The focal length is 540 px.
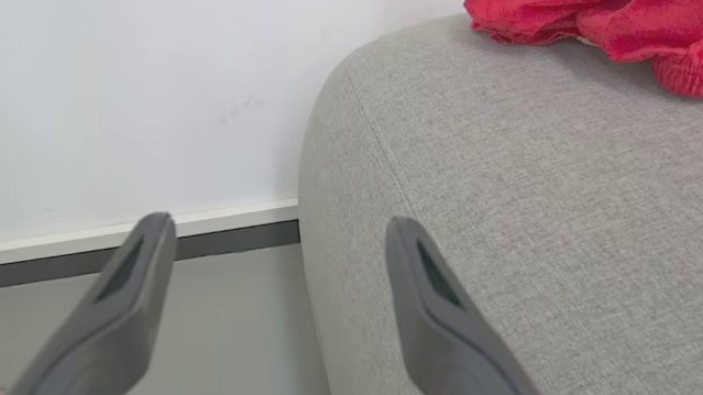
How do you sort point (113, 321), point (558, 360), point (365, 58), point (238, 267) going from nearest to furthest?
point (113, 321) < point (558, 360) < point (365, 58) < point (238, 267)

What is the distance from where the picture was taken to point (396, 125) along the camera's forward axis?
318 mm

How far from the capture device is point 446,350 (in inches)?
3.06

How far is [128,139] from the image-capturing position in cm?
56.4

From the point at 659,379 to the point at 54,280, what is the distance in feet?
2.224

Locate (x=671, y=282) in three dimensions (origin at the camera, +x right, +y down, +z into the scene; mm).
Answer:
(113, 30, 203)

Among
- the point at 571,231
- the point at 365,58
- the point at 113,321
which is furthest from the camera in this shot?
the point at 365,58

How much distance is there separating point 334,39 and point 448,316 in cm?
50.9

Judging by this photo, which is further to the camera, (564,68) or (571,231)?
(564,68)

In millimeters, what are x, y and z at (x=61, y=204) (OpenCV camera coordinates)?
(-346, 8, 594)

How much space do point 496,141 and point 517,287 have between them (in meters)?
0.088

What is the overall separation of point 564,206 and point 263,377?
1.360 ft

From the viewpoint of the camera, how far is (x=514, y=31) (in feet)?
1.065

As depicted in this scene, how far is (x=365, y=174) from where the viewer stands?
1.028ft

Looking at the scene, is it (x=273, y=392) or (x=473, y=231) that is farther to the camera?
(x=273, y=392)

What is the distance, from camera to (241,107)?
575 mm

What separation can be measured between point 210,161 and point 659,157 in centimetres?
47.0

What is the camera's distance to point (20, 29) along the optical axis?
1.532ft

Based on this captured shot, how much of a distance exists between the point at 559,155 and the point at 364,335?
0.126 m

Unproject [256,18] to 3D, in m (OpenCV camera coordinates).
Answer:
(-0.096, -0.179, 0.520)

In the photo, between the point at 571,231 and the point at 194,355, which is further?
the point at 194,355

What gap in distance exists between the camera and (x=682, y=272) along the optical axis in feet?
0.671

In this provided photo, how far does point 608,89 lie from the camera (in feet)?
0.952
